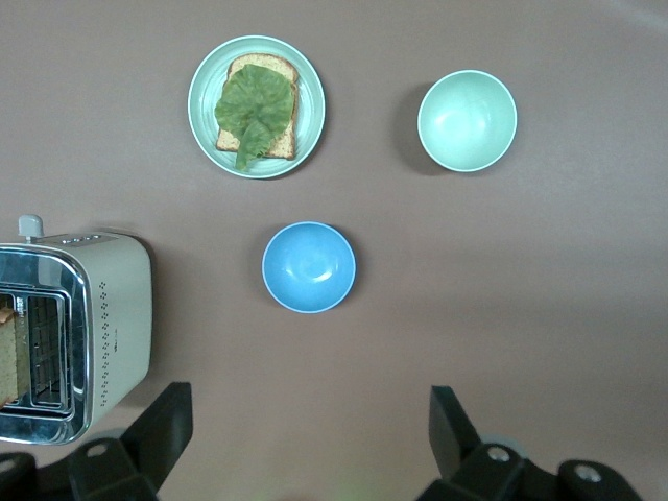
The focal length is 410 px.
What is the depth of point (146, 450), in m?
0.117
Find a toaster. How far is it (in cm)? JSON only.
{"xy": [75, 289], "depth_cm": 46.8}
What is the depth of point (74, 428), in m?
0.508
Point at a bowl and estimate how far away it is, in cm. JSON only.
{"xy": [467, 117], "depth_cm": 59.0}
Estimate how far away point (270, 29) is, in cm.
58.8
